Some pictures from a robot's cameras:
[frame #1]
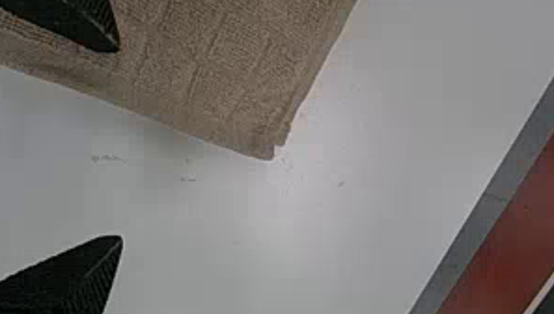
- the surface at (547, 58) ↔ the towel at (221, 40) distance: 27.8 centimetres
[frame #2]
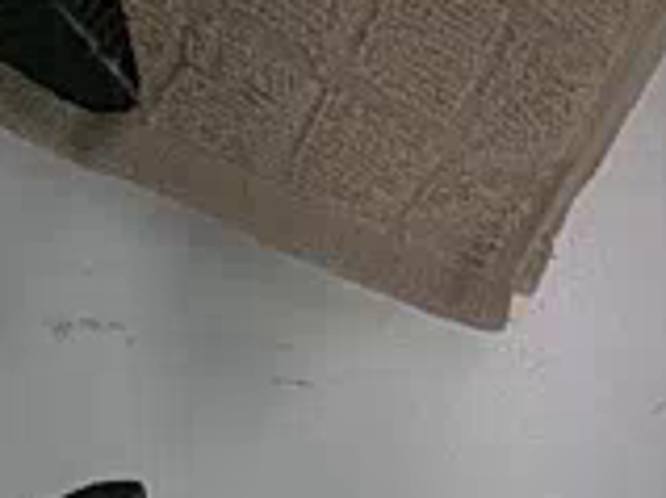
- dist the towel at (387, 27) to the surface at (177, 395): 10.0 centimetres
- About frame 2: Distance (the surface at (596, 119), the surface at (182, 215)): 9.6 centimetres
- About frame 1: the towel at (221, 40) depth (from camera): 20.5 centimetres
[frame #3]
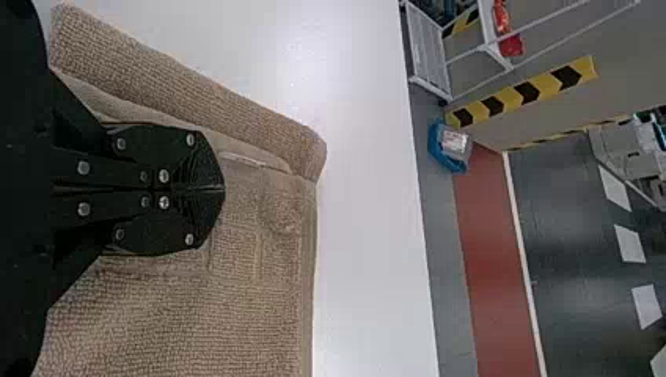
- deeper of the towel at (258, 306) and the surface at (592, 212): The surface at (592, 212)
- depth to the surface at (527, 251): 259.3 centimetres
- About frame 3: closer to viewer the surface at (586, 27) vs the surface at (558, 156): The surface at (586, 27)
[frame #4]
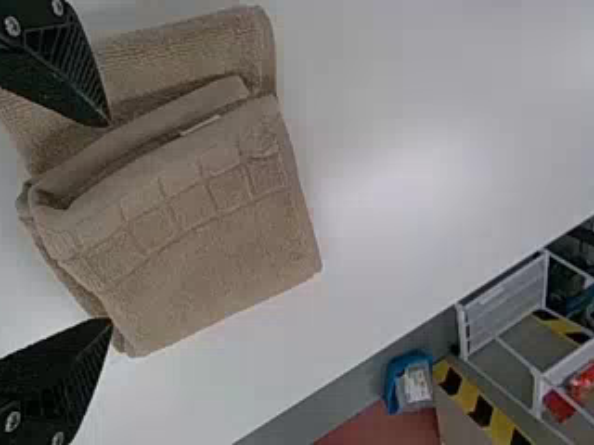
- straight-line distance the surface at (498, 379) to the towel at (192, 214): 216.5 centimetres
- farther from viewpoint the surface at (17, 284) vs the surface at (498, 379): The surface at (498, 379)
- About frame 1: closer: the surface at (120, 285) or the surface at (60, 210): The surface at (60, 210)
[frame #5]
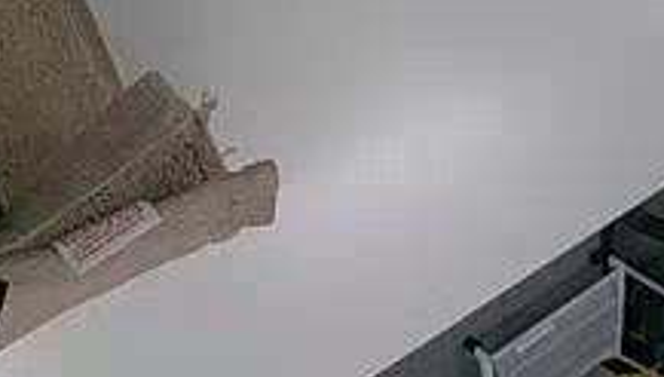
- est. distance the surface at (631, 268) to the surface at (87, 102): 229.1 centimetres
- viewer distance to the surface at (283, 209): 40.5 centimetres
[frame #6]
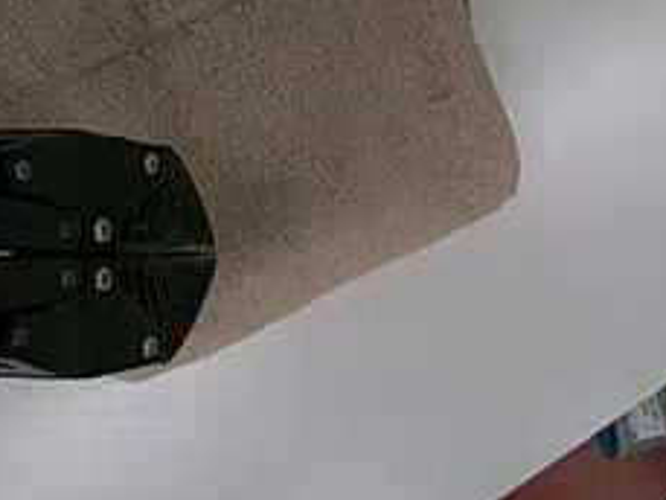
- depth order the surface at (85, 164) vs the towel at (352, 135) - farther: The towel at (352, 135)
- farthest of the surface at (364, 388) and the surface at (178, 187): The surface at (364, 388)
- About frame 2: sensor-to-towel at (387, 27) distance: 18.9 centimetres
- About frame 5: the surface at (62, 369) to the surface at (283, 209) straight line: 16.1 centimetres
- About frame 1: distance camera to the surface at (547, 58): 32.6 centimetres
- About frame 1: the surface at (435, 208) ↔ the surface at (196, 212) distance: 21.2 centimetres
